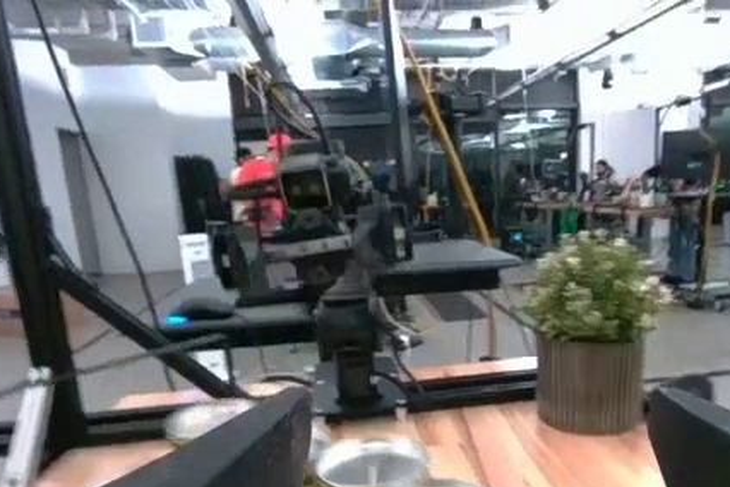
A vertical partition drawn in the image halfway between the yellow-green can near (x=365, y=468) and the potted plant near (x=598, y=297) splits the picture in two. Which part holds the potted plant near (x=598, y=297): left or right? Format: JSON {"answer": "right"}
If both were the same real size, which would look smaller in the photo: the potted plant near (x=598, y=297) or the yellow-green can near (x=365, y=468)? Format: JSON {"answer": "the potted plant"}
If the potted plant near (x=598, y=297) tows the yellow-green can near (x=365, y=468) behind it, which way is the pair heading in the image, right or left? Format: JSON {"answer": "right"}
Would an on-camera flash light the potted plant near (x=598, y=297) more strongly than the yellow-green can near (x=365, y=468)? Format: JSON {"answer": "no"}
